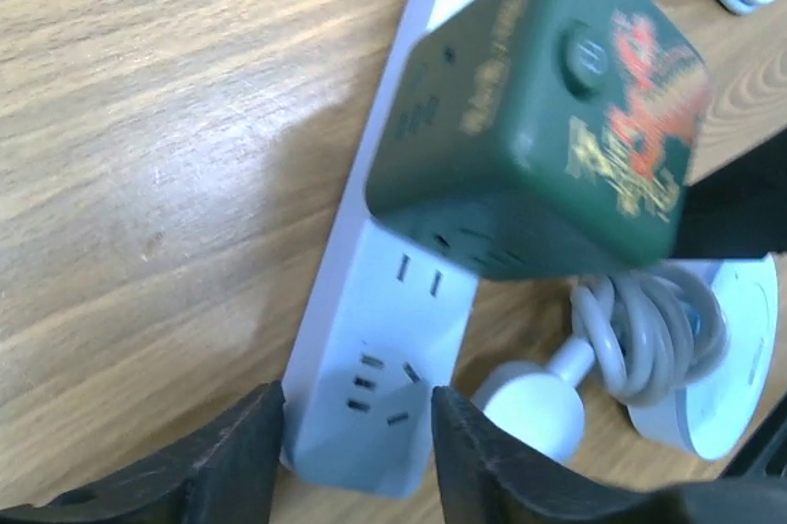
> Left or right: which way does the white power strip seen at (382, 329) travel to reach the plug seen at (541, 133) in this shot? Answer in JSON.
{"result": "right"}
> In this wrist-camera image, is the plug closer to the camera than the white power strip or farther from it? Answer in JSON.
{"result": "closer"}
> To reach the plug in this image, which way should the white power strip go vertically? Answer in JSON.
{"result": "up"}
